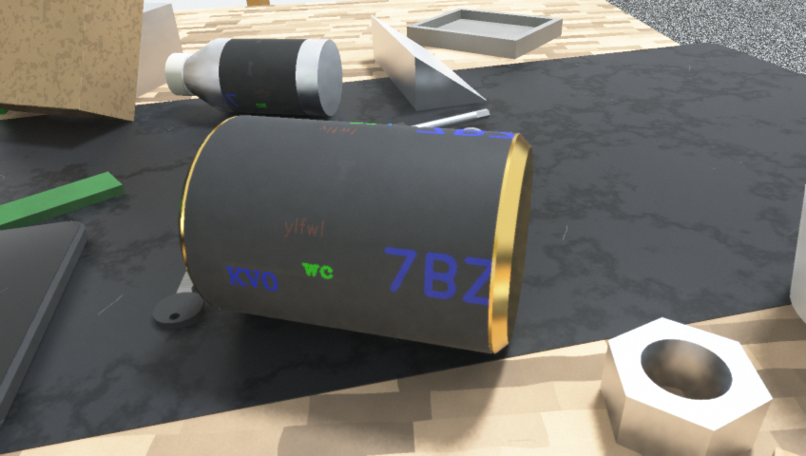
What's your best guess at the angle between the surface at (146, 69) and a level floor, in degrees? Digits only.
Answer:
90
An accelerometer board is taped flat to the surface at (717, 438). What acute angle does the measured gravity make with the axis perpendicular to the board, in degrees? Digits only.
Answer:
90
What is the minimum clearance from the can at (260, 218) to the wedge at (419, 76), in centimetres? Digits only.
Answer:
17.7
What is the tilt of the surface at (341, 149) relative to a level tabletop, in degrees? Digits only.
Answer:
18
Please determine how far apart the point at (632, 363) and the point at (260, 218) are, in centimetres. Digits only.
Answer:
12.0
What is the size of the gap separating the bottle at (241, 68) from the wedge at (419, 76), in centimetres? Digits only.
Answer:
4.4
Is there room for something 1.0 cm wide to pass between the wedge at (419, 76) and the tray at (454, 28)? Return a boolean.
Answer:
true
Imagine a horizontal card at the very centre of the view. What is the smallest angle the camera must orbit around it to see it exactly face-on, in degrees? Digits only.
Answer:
59
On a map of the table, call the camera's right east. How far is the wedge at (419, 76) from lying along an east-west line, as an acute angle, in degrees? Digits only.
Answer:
75
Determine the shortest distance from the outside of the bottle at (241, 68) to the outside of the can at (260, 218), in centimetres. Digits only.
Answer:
14.4
